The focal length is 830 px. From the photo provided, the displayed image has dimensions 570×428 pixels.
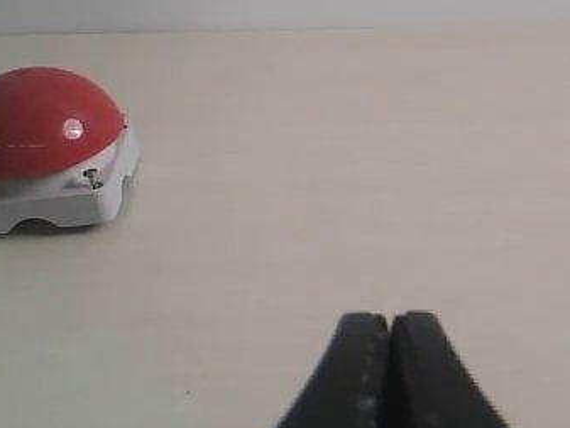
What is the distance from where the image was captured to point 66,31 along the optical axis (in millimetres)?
729

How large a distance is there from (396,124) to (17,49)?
0.334 meters

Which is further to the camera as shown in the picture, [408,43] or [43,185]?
[408,43]

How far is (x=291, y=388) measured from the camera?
0.381m

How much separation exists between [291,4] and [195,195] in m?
0.259

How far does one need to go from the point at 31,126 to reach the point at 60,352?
0.130 meters

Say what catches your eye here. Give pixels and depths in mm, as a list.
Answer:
- red button (32, 124): 471 mm

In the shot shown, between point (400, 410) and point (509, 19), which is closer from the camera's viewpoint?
point (400, 410)

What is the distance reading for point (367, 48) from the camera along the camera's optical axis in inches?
26.08

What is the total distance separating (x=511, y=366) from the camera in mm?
378

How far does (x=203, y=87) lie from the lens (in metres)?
0.628

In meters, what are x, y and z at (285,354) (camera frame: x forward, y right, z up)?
(0.399, 0.001, -0.065)

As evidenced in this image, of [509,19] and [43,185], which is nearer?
[43,185]

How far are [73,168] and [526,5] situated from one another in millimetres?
409

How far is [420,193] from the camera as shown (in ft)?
1.614

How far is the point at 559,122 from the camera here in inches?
21.53

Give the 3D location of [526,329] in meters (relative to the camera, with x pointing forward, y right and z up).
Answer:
(0.396, 0.116, -0.055)

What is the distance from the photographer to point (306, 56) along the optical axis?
25.93 inches
